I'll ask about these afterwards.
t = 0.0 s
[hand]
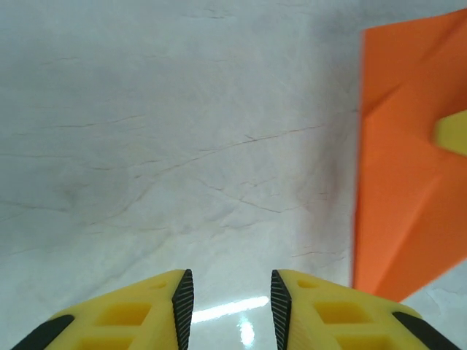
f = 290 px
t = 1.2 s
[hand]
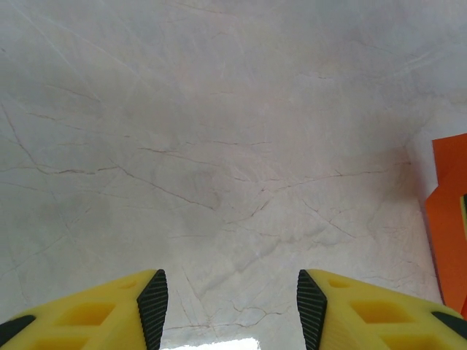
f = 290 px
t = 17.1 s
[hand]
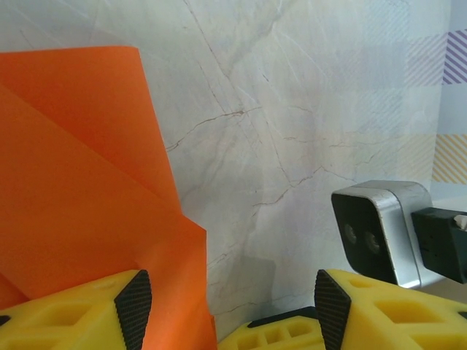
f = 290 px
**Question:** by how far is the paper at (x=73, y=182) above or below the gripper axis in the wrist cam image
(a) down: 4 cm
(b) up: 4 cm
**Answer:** b

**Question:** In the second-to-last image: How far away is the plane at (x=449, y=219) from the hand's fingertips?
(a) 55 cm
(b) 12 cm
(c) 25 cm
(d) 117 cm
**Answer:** c

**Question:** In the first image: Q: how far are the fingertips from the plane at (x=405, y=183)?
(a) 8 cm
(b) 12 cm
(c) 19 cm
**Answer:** b

